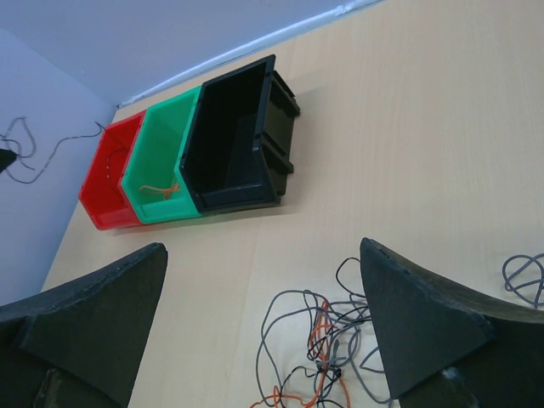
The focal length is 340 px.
What's the 3D distance the green bin at (155, 157) to the black plastic bin at (235, 167)? Report lengths in m. A rough figure will do.
About 0.14 m.
Planning a pinch grasp on the black plastic bin at (235, 167): how wide is it? Report lengths in m. A rough figure will do.
About 0.13 m.
What is the longest dimension of the black plastic bin at (235, 167)? Report lengths in m. A rough figure will do.
About 0.18 m.
